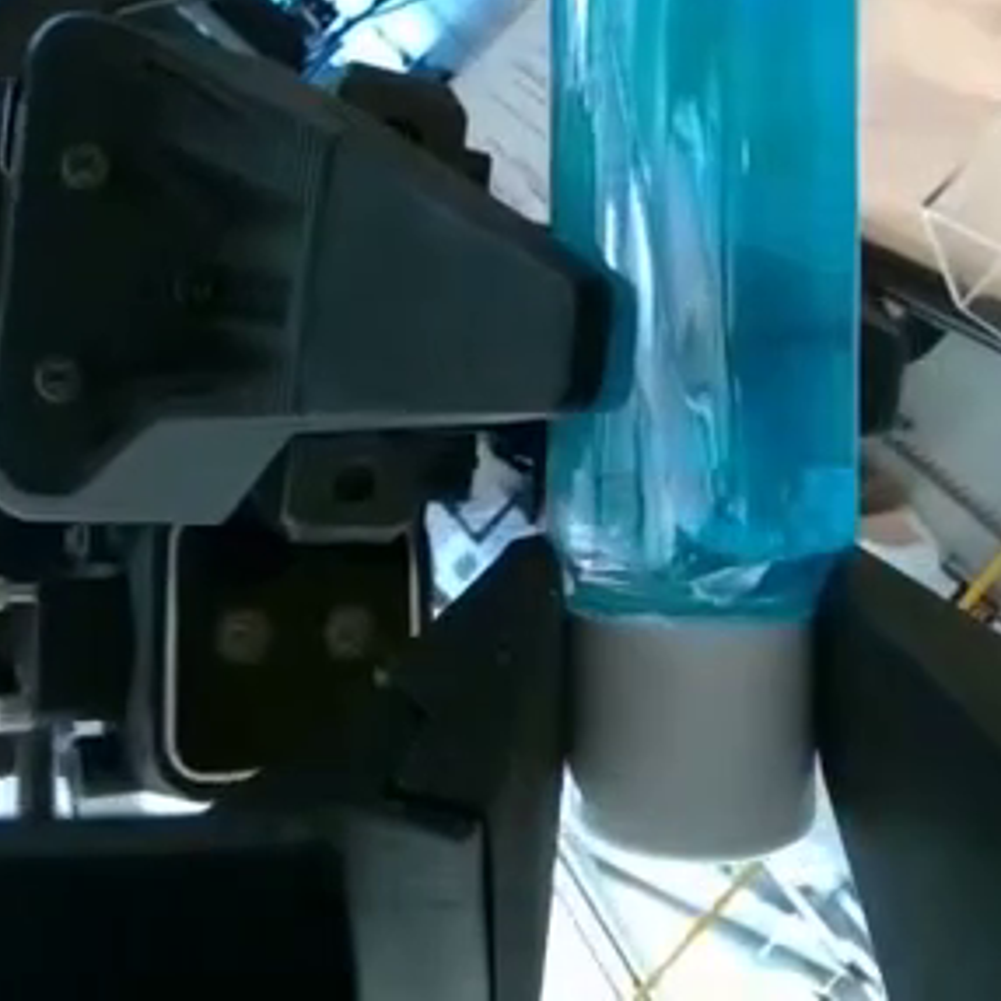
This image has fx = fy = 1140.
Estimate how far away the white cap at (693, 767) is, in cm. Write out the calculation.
Real size ≈ 2.0 cm
Opposite edges: (693, 621), (693, 859)
Size in pixels = 859 - 621 = 238 px
Depth = focal length × real size / size in pixels = 1140 × 2.0 / 238 = 9.6 cm
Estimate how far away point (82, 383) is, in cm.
13.1
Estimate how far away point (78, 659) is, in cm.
18.5
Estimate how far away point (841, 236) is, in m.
0.093
